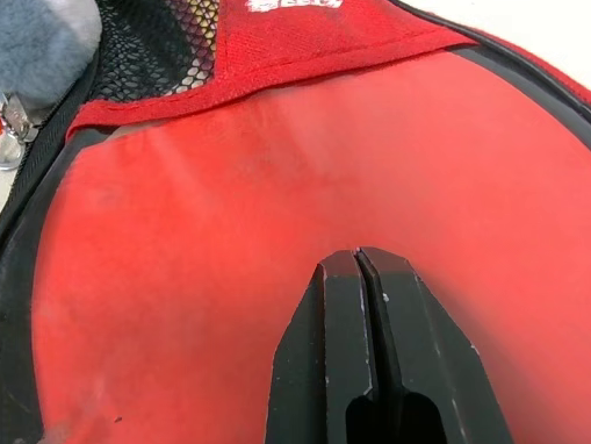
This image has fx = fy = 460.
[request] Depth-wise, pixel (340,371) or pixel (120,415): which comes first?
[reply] pixel (340,371)
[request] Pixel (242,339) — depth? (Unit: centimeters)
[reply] 10
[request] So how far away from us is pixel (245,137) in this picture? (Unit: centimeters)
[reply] 12
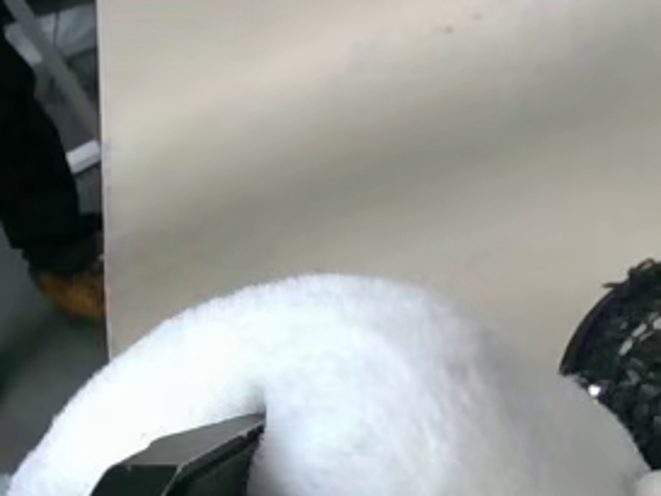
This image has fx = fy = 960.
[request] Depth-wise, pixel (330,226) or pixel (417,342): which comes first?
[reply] pixel (417,342)
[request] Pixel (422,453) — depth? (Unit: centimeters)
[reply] 9
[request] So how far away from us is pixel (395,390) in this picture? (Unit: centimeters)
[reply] 10
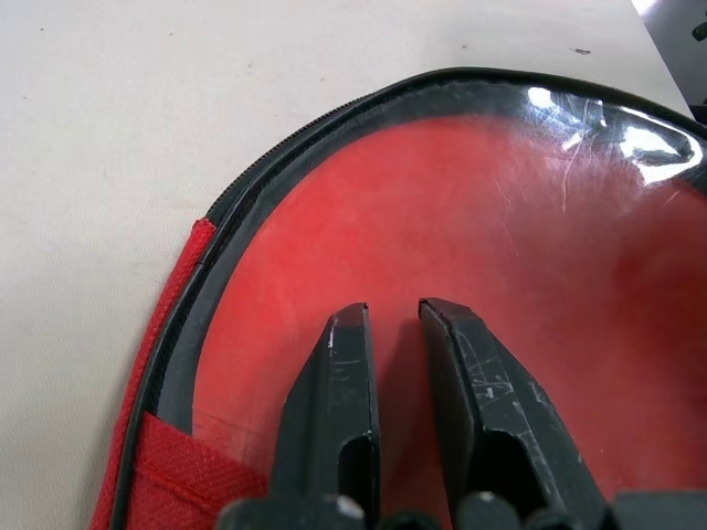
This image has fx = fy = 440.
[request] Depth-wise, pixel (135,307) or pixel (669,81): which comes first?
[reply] pixel (135,307)
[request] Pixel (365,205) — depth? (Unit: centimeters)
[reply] 12
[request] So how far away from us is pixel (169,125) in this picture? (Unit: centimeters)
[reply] 16
